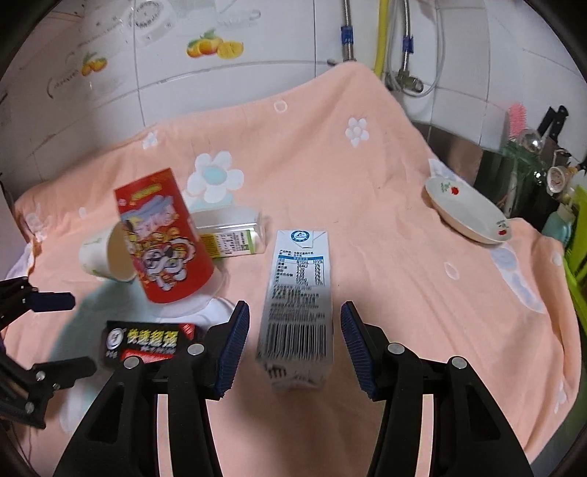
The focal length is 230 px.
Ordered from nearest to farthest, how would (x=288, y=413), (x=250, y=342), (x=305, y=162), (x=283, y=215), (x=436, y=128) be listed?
(x=288, y=413)
(x=250, y=342)
(x=283, y=215)
(x=305, y=162)
(x=436, y=128)

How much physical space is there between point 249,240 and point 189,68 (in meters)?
0.33

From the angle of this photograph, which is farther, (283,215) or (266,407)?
(283,215)

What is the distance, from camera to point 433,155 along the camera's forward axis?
356 millimetres

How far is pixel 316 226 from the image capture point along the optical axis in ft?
0.94

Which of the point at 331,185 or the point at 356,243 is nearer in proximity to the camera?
the point at 356,243

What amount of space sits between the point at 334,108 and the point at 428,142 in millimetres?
311

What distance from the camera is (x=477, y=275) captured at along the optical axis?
0.21m

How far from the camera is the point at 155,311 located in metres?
0.18

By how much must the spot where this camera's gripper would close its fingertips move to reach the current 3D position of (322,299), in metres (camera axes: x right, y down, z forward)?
(0.017, -0.007, 0.001)

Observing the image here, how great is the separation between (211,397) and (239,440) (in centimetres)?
9.9

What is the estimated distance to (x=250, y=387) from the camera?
5.75 inches

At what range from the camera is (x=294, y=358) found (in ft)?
0.35

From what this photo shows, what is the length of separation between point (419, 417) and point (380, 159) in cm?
34.1

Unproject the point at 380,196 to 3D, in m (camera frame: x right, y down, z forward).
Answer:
(0.128, -0.077, 0.304)

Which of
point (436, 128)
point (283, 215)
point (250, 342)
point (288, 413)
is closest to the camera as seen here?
point (288, 413)

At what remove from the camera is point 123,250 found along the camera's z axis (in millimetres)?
214

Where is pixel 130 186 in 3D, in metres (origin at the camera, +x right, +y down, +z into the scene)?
(-0.122, -0.047, 0.132)

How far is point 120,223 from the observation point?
0.21 m

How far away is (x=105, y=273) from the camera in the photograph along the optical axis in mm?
194

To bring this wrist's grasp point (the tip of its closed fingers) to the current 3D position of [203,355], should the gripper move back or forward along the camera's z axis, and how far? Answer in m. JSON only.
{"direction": "back", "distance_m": 0.058}

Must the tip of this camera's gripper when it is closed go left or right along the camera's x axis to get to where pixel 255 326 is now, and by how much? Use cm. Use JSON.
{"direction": "left", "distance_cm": 3.3}

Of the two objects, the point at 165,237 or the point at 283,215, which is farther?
the point at 283,215

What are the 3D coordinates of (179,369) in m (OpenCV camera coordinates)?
(-0.039, 0.041, 0.063)

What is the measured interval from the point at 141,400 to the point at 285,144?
14.41 inches

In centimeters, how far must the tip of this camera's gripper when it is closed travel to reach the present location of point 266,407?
8.0

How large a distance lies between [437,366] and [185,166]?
0.41 m
